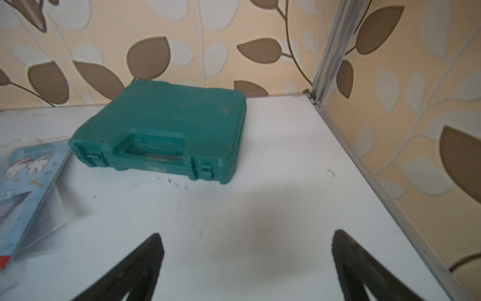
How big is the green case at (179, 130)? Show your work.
True size ≈ 24.1 cm
Edges: (89, 119), (240, 138)
Size in pixels = √((240 - 89)² + (138 - 119)²) = 152 px
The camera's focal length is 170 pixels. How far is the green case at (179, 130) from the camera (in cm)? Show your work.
Distance from the camera = focal length × true size / size in pixels = 170 × 24.1 / 152 = 27.0 cm
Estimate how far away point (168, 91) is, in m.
0.33
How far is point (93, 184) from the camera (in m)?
0.25
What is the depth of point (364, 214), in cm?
24.7
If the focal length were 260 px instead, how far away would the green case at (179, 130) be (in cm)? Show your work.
Distance from the camera = focal length × true size / size in pixels = 260 × 24.1 / 152 = 41.2 cm
